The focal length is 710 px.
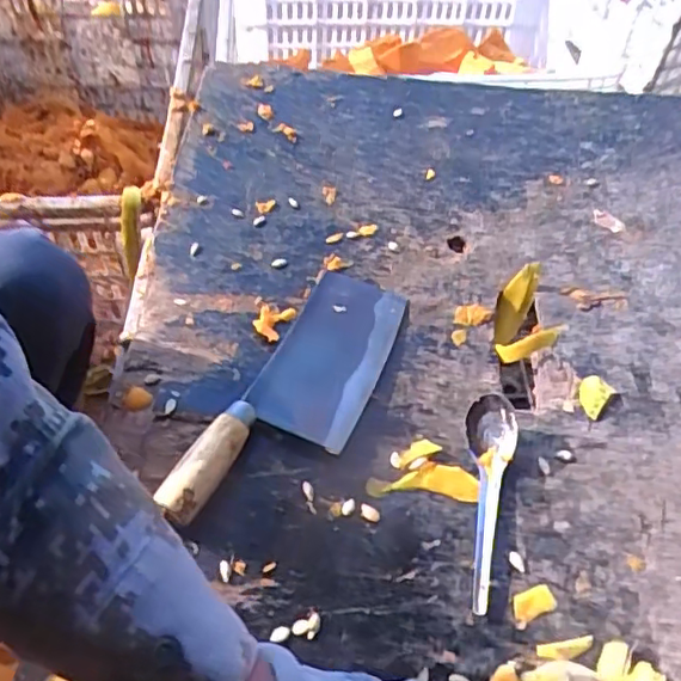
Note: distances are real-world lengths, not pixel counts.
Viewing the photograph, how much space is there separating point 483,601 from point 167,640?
0.247 metres

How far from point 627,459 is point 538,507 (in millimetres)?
88

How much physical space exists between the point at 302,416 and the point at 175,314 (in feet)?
0.538

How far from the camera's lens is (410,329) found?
2.040ft

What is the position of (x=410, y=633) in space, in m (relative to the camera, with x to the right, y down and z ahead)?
(0.045, 0.189, 0.455)

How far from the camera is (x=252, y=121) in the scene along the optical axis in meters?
0.809

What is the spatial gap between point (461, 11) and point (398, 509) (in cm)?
105.9

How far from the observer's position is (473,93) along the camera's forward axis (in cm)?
86.1

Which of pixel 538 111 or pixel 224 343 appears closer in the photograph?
pixel 224 343

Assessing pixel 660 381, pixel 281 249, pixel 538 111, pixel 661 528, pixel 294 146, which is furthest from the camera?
pixel 538 111

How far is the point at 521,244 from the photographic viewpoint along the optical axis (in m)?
0.699

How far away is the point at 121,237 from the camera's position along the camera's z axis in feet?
2.416

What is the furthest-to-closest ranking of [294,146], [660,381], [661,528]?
[294,146] > [660,381] > [661,528]

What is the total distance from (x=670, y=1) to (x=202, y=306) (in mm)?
1227

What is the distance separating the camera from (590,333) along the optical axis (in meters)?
0.629

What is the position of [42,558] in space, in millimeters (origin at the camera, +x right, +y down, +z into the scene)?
(-125, 92, 297)

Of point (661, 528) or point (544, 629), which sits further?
point (661, 528)

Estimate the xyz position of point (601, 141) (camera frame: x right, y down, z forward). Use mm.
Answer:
(303, -231, 820)

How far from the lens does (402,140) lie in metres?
0.799

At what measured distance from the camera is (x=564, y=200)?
74.6cm

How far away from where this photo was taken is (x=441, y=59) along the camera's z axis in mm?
1134

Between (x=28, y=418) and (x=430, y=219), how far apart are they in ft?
1.621
